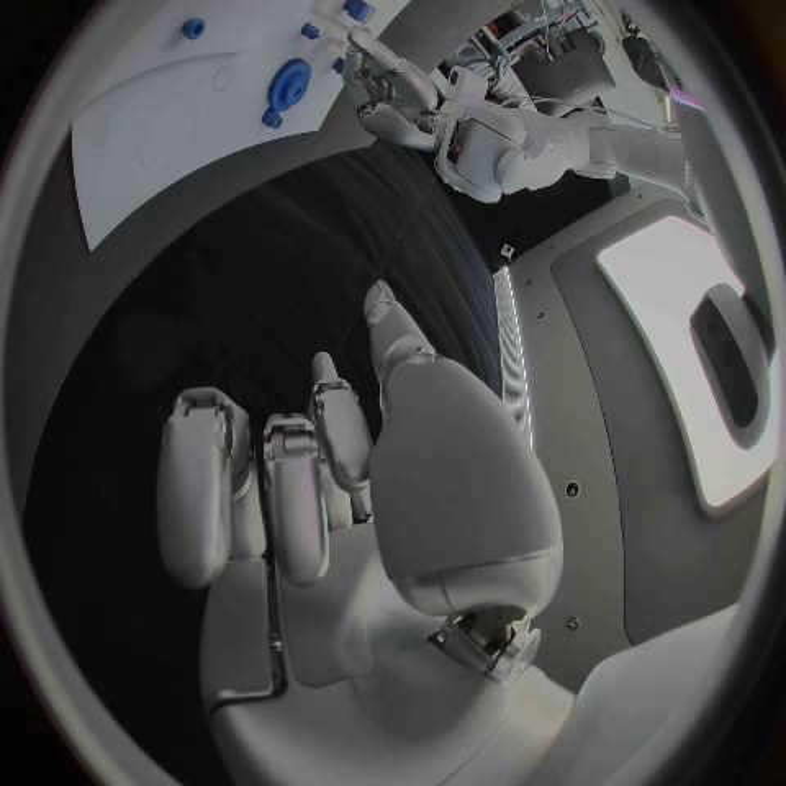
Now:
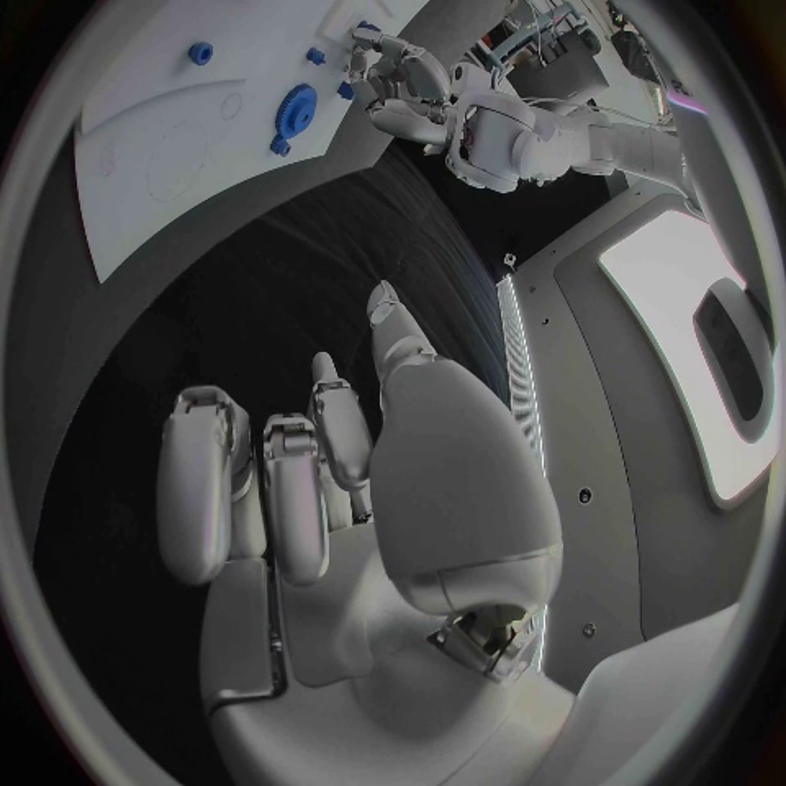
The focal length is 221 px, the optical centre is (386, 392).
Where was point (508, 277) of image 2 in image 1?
[505, 268]
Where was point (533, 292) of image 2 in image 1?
[529, 285]
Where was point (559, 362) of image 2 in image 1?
[552, 356]
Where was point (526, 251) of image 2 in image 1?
[524, 243]
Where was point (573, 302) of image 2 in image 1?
[570, 298]
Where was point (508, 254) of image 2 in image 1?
[506, 245]
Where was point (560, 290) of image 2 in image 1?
[557, 285]
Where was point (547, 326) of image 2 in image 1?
[542, 320]
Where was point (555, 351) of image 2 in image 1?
[549, 345]
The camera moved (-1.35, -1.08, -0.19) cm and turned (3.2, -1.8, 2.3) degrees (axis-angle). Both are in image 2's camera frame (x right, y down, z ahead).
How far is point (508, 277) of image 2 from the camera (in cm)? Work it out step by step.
Match in image 1: (505, 268)
Lens distortion: too large to triangulate
Depth by eye: about 271.2 cm
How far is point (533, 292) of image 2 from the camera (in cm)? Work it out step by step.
Match in image 1: (529, 285)
Lens distortion: too large to triangulate
Depth by eye: about 214.6 cm
